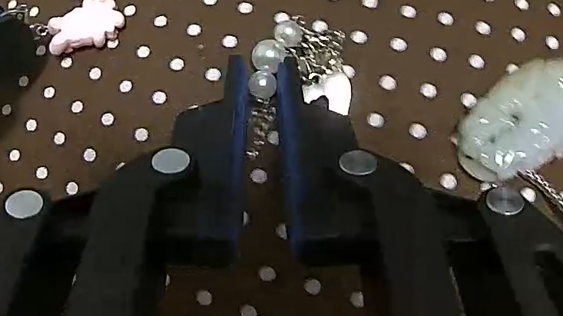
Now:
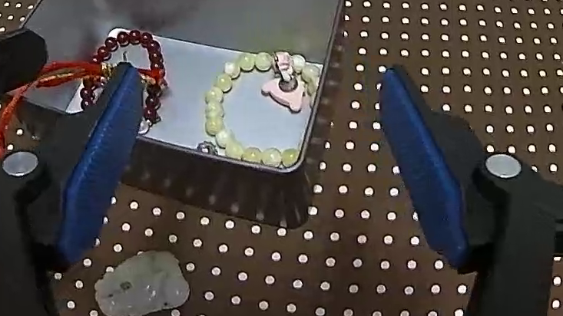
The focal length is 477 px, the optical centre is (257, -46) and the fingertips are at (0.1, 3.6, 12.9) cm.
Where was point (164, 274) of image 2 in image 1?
out of view
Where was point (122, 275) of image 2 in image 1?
[505, 104]
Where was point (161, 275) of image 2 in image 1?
out of view
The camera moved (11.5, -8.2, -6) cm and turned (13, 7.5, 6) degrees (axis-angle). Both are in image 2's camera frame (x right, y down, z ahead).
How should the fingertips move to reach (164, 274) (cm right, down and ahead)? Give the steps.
Same point in image 1: out of view, so can't triangulate
Estimated depth ≈ 16.5 cm
Right of the camera ≈ -3.9 cm
Down from the camera ≈ 13.5 cm
From the fingertips = (right, down, depth) − fingertips = (-3.9, 13.5, 16.5) − (0.1, 3.6, 12.9) = (-4.0, 9.9, 3.6) cm
Between the fingers? no
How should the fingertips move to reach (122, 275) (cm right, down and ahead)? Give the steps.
Same point in image 1: (505, 104)
Lens distortion: too large to triangulate
Estimated depth ≈ 16.5 cm
Right of the camera ≈ -5.8 cm
Down from the camera ≈ 13.9 cm
From the fingertips = (right, down, depth) − fingertips = (-5.8, 13.9, 16.5) − (0.1, 3.6, 12.9) = (-5.9, 10.3, 3.6) cm
Between the fingers? no
